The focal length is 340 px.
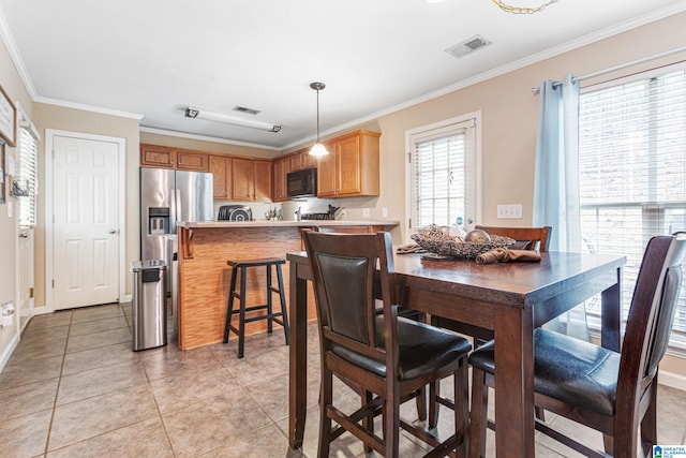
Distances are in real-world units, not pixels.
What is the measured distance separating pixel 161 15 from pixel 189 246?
1.66 metres

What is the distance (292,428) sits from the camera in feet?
5.06

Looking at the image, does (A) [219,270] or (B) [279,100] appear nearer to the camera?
(A) [219,270]

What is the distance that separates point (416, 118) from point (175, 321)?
3365 mm

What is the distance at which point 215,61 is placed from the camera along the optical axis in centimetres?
295

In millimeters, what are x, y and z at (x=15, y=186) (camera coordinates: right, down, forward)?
(-2684, -351, 2789)

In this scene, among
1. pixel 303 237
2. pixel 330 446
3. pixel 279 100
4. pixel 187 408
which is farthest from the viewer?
pixel 279 100

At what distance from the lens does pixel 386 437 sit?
3.51 feet

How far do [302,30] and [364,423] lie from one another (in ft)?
8.34

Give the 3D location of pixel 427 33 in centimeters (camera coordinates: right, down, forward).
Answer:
(63, -145, 254)

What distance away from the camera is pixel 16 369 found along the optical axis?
7.79 ft

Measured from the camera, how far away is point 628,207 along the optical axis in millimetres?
2396

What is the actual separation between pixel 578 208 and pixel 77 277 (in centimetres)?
515

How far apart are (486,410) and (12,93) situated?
4053 mm

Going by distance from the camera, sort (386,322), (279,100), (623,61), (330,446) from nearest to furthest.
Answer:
(386,322) < (330,446) < (623,61) < (279,100)

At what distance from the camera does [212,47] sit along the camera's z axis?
8.89 feet

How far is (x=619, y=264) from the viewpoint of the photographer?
136 centimetres

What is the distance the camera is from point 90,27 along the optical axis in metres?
2.42

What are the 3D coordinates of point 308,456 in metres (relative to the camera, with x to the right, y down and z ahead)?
(-0.15, 1.01, 1.51)

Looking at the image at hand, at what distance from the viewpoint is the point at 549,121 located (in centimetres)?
261

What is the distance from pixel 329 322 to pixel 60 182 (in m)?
4.24

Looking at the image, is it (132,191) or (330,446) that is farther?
(132,191)

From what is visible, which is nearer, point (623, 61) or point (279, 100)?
point (623, 61)
